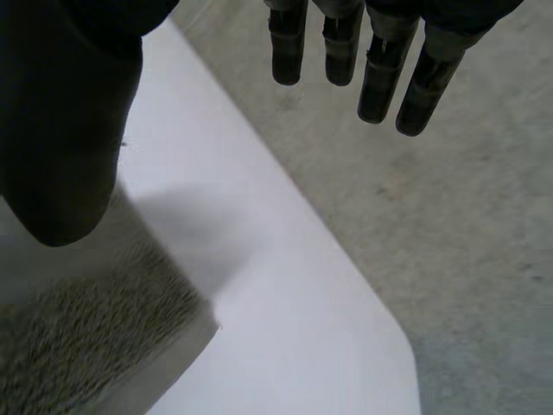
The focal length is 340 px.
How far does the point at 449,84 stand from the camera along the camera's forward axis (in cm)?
46.9

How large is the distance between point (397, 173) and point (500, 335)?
0.30 meters

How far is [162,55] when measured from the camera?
1.473 ft

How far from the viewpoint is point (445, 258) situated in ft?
1.72

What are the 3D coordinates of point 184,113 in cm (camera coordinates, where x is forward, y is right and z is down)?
(40.0, -10.5, -10.7)

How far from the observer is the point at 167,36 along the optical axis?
1.663 ft

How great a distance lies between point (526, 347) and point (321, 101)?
489 millimetres

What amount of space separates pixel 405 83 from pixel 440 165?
0.424ft

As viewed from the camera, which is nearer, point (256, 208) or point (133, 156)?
point (133, 156)

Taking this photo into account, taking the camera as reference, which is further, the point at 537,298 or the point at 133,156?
the point at 537,298

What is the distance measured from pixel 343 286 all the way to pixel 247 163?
8.62 inches

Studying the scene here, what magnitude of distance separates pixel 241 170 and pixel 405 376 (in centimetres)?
36.3

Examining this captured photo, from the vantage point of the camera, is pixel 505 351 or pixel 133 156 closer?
pixel 133 156

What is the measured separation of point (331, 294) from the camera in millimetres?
438

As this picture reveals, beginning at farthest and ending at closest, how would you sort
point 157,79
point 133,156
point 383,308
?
1. point 383,308
2. point 157,79
3. point 133,156

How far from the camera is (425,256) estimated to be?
532 mm

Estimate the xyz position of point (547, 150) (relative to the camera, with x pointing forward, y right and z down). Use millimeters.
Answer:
(451, 367, -73)

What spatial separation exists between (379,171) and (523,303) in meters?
0.29

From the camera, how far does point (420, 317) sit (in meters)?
0.56

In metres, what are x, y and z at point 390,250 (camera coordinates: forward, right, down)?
(0.548, 0.188, 0.073)

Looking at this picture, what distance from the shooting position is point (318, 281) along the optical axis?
432 mm

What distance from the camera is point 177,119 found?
37.8cm

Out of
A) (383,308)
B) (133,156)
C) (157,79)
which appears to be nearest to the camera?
(133,156)
